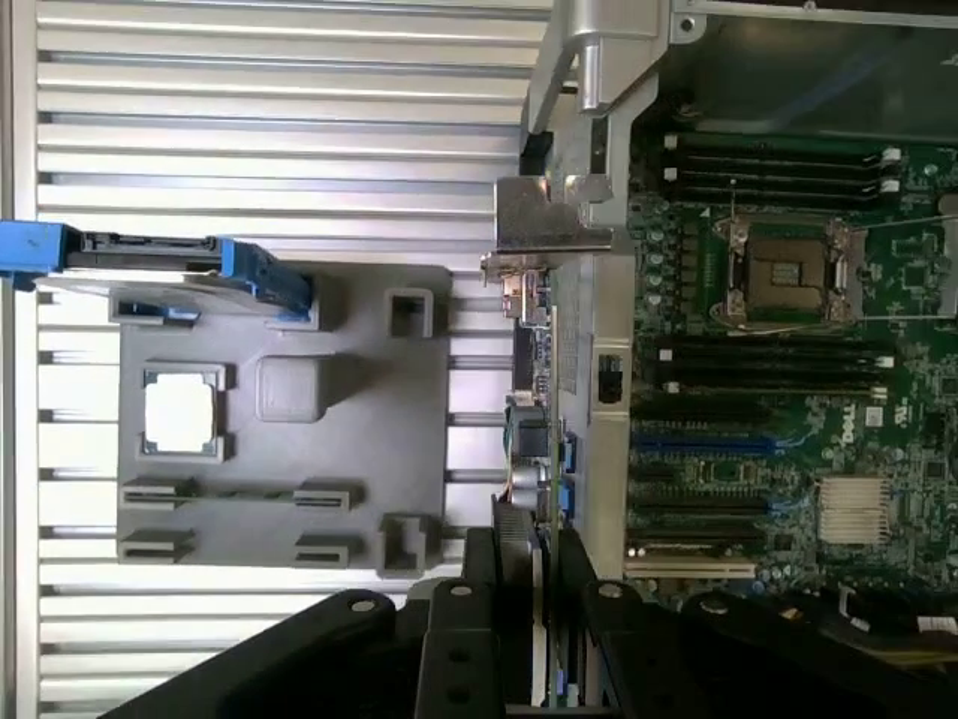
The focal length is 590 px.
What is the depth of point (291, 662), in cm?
8.5
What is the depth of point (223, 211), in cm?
39.8
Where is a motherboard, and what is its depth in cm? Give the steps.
Position in the image: (794, 460)
Edge pixels: (791, 138), (791, 589)
Size in the image = 589 - 138 = 451 px
Actual size ~ 30.3 cm
Distance from the camera = focal length * actual size / size in the image = 590 * 30.3 / 451 = 39.6 cm
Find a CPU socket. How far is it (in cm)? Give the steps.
Position in the image: (794, 265)
Edge pixels: (728, 270), (856, 275)
Size in the image = sqrt((856 - 728)**2 + (275 - 270)**2) = 128 px
Actual size ~ 8.5 cm
Distance from the camera = focal length * actual size / size in the image = 590 * 8.5 / 128 = 39.2 cm
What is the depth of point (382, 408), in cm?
39.8
